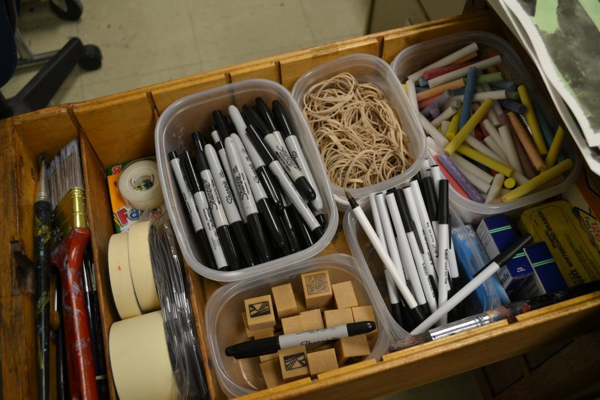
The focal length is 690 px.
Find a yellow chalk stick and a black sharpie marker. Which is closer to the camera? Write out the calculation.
Yellow chalk stick: pixel (532, 120), depth: about 66.7 cm
Black sharpie marker: pixel (298, 340), depth: about 59.4 cm
Depths: 59.4 < 66.7
Answer: black sharpie marker
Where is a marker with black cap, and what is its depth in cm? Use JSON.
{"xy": [443, 246], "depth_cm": 62.0}
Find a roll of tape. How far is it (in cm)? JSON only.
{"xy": [143, 267], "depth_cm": 61.6}
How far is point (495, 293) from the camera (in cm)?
61.5
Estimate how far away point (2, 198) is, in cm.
62.2
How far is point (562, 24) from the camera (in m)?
0.588
